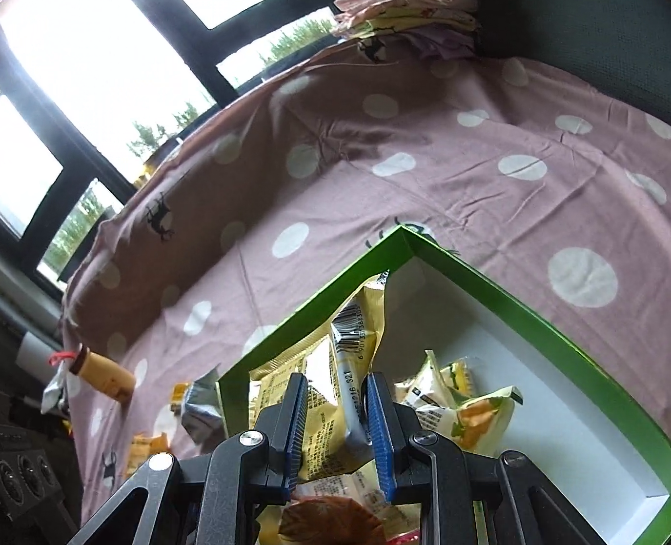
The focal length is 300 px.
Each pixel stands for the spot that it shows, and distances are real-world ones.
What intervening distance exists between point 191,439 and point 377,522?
266mm

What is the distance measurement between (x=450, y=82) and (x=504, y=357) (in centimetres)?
56.0

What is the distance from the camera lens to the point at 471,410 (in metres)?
0.137

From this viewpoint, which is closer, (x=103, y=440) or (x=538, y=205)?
(x=538, y=205)

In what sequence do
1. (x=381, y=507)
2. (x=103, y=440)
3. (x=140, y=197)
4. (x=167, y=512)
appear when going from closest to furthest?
(x=167, y=512)
(x=381, y=507)
(x=103, y=440)
(x=140, y=197)

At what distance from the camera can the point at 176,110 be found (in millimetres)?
1026

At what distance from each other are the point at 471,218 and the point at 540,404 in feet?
0.668

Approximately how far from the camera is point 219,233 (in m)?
0.582

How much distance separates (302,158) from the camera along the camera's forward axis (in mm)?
536

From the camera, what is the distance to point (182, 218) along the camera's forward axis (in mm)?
562

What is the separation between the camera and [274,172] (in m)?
0.558

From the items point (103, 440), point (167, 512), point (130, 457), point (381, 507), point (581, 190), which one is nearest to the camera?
point (167, 512)

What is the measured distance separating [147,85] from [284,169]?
0.968 metres

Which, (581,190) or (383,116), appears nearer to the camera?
(581,190)

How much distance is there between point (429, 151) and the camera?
0.426m

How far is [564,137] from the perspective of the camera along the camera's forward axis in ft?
1.027

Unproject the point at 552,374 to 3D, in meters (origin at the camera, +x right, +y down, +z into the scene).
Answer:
(0.132, 0.058, 0.140)

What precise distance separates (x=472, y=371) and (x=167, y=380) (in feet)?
1.408

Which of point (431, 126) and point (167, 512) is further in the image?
point (431, 126)

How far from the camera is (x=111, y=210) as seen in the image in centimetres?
106.2

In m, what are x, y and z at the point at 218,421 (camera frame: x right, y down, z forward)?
(-0.121, 0.150, 0.264)

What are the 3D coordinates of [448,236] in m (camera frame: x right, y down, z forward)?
(0.116, -0.038, 0.295)

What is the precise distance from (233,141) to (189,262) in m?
0.268
